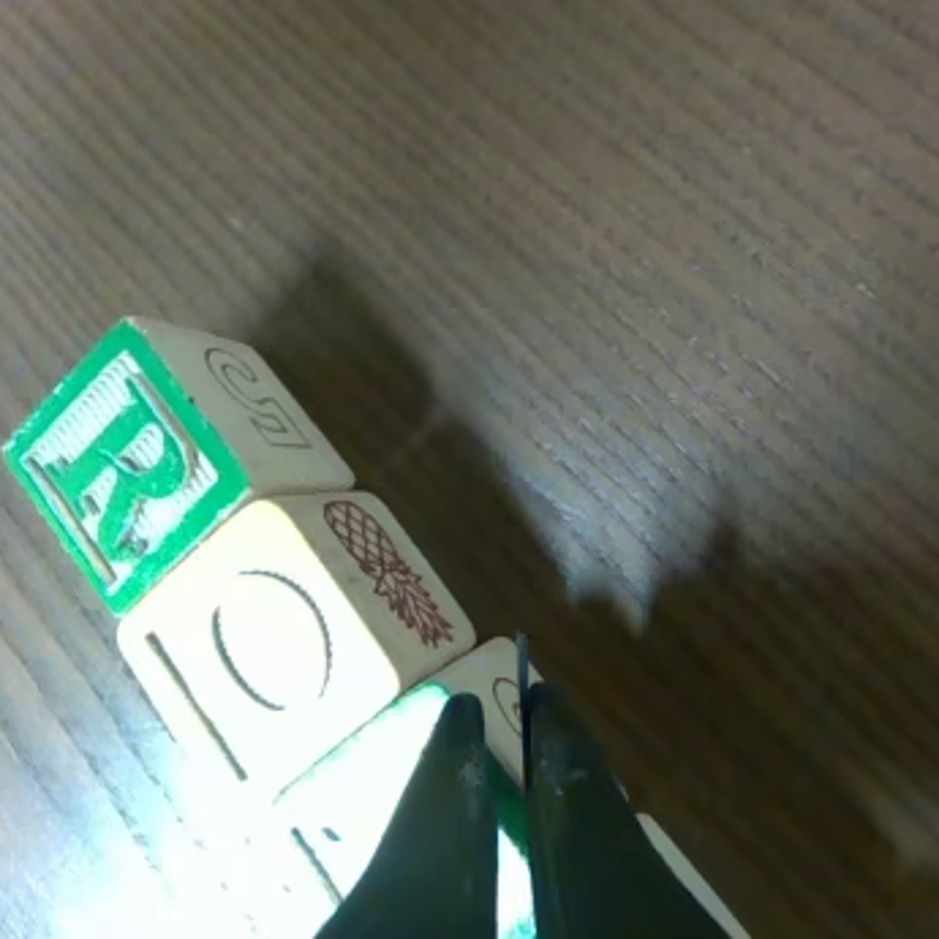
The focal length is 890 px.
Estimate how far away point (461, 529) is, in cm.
13.2
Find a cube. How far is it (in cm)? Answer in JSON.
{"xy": [172, 434], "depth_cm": 11.2}
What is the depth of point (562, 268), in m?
0.129
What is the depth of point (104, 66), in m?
0.154
